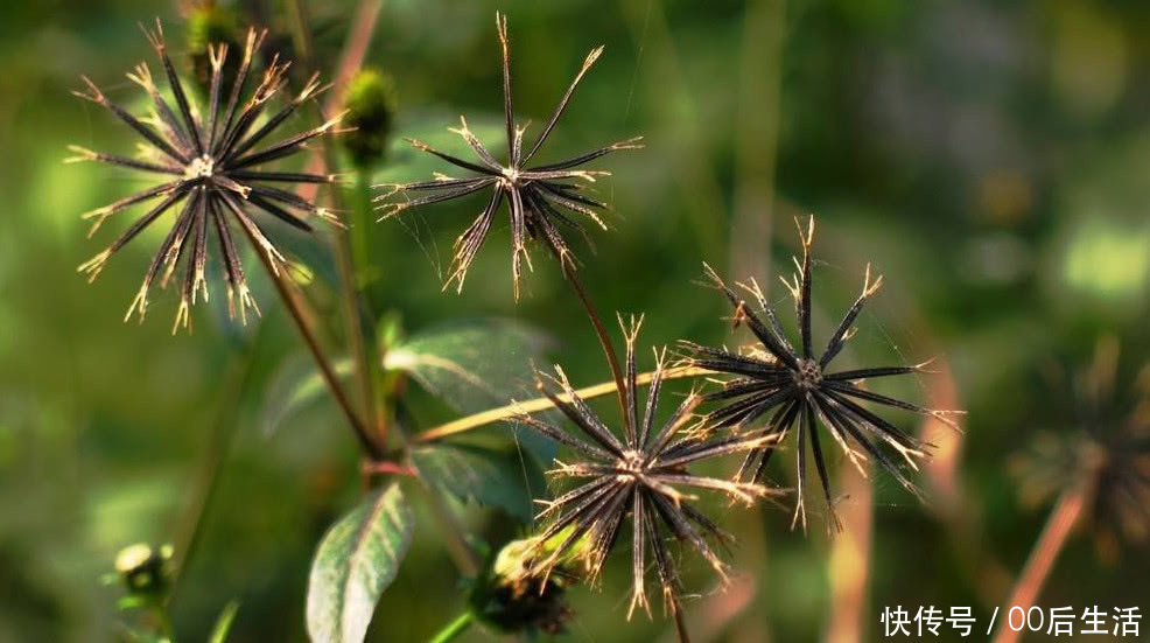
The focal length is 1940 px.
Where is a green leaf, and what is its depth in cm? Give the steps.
Location: (477, 368)
Edges: (393, 347), (538, 393)
Apparent span = sqrt((538 - 393)^2 + (393 - 347)^2) = 152 px
True span ≈ 1.4 cm
Depth = focal length * true span / apparent span = 1940 * 1.4 / 152 = 17.9 cm
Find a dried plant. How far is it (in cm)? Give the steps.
Location: (209, 174)
Edges: (174, 330), (251, 29)
Apparent span = sqrt((251 - 174)^2 + (330 - 29)^2) = 311 px
True span ≈ 2.4 cm
Depth = focal length * true span / apparent span = 1940 * 2.4 / 311 = 15.0 cm
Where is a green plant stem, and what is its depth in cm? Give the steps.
Location: (544, 404)
Edges: (413, 439), (712, 371)
Apparent span = sqrt((712 - 413)^2 + (439 - 371)^2) = 307 px
True span ≈ 2.6 cm
Depth = focal length * true span / apparent span = 1940 * 2.6 / 307 = 16.4 cm
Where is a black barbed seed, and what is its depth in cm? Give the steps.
Location: (806, 388)
Edges: (703, 264), (920, 497)
Apparent span = sqrt((920 - 703)^2 + (497 - 264)^2) = 318 px
True span ≈ 2.4 cm
Depth = focal length * true span / apparent span = 1940 * 2.4 / 318 = 14.6 cm
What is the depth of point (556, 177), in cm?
14.8
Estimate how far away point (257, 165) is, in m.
0.154
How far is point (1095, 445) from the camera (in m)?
0.225
